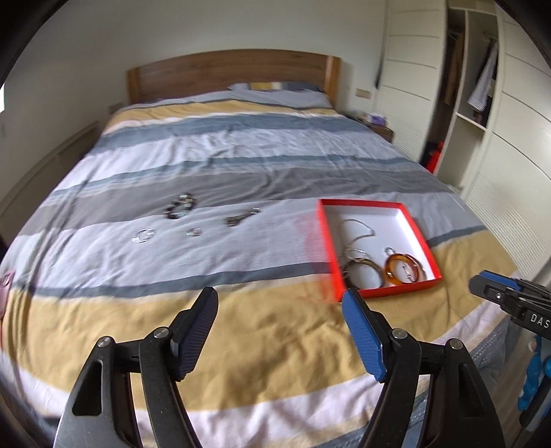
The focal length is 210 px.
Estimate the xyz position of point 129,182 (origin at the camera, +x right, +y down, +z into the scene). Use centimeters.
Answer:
(-45.8, -16.0, 51.4)

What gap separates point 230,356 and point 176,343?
0.192 metres

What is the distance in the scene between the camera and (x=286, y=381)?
0.211 metres

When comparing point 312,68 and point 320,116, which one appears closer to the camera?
point 320,116

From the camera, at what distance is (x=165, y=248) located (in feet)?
1.145

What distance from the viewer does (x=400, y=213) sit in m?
0.437

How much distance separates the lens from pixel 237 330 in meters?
0.254

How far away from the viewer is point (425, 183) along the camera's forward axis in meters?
0.623

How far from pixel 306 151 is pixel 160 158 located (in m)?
0.521

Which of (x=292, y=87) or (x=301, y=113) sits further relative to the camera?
(x=292, y=87)

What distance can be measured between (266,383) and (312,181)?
1.567ft

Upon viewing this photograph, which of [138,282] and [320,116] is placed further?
[320,116]

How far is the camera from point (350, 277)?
336 mm

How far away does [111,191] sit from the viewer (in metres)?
0.474

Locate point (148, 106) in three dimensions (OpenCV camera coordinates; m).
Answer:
(-0.929, -0.913, 1.092)

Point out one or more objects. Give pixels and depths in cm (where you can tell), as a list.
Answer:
- beaded bracelet [181,207]
- silver bracelet [144,235]
- striped bedspread [241,345]: 23.7 cm
- small ring [195,233]
- box [327,241]: 36.1 cm

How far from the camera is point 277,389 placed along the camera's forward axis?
0.663ft

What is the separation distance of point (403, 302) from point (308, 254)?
0.187 meters
